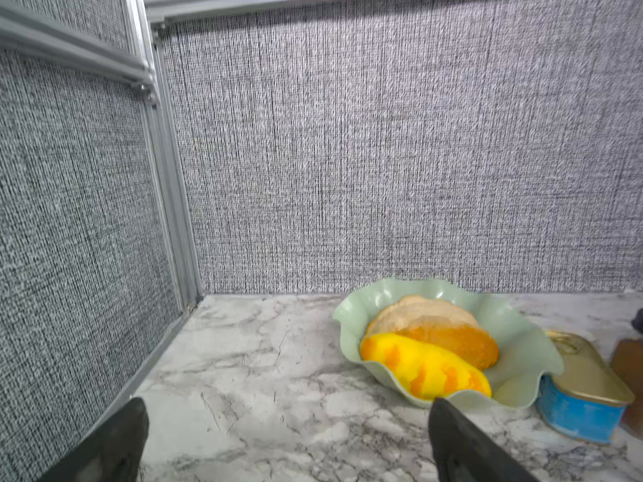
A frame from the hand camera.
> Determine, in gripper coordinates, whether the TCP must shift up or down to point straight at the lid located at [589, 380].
down
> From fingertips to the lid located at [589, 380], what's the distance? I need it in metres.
0.338
